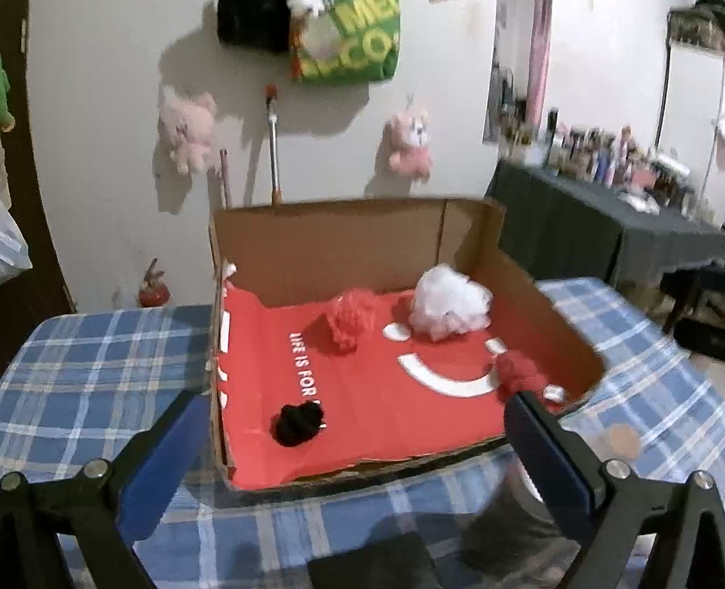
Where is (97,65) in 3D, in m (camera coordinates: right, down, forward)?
(-0.892, -0.773, 0.772)

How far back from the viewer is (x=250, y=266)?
41.3 centimetres

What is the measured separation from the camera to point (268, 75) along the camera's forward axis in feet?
3.243

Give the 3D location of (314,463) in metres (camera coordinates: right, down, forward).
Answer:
(-0.040, 0.142, 0.277)

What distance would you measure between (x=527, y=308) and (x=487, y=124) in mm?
1139

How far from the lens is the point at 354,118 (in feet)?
3.757

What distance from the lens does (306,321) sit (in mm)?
437

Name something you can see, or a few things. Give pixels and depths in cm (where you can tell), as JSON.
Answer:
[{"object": "red mesh puff", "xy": [352, 318]}, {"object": "dark red knitted ball", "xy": [519, 373], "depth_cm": 34.1}, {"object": "black soft ball", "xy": [299, 423], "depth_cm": 28.0}, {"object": "cardboard box", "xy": [355, 215], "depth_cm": 42.0}, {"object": "white mesh puff", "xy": [449, 309]}, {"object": "green bag", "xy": [349, 31], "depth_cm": 80.2}]

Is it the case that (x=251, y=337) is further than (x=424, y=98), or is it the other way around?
(x=424, y=98)

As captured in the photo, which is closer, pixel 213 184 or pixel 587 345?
pixel 587 345

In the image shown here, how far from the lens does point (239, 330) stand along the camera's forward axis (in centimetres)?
36.9

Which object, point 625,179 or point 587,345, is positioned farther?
point 625,179

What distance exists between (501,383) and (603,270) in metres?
0.800

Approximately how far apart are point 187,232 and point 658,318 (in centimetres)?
248.6

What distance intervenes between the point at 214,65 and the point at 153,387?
1059mm

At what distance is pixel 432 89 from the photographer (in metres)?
1.139

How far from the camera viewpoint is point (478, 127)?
4.140ft

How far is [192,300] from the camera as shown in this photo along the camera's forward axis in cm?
136.9
